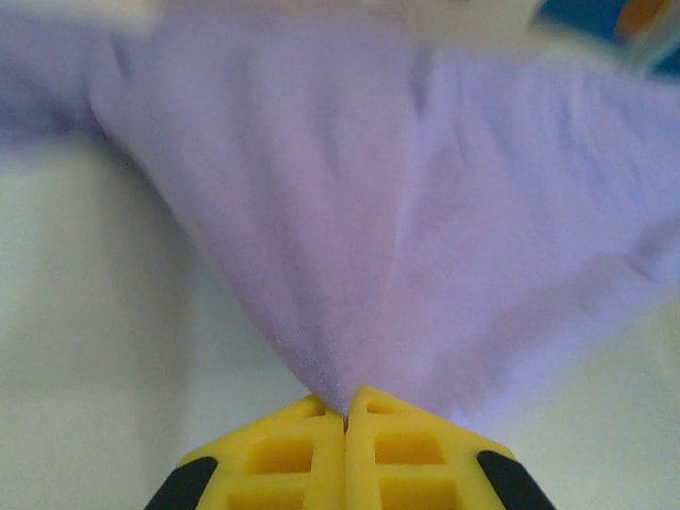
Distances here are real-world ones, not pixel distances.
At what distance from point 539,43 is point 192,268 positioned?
0.679 metres

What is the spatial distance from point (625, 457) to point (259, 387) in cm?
38.3

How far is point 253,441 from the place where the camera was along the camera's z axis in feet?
0.227

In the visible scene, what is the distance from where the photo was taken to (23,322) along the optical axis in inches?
10.29

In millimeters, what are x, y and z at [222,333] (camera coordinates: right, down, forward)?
(-88, 59, 312)

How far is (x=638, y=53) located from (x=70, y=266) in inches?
36.79

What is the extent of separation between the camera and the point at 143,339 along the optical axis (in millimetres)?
287

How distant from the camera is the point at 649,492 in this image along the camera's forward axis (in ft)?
1.343

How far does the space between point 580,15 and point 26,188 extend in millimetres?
786

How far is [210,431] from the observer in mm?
275

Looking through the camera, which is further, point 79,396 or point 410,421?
point 79,396

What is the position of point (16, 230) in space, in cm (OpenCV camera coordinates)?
(-22.6, -1.7, 28.8)

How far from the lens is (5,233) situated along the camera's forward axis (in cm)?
28.4

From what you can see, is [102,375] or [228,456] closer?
[228,456]

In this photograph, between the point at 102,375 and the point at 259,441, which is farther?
the point at 102,375

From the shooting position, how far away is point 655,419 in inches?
18.52

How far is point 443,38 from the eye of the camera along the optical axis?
63.6 centimetres

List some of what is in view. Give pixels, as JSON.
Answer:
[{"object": "cloth", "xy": [372, 234]}]
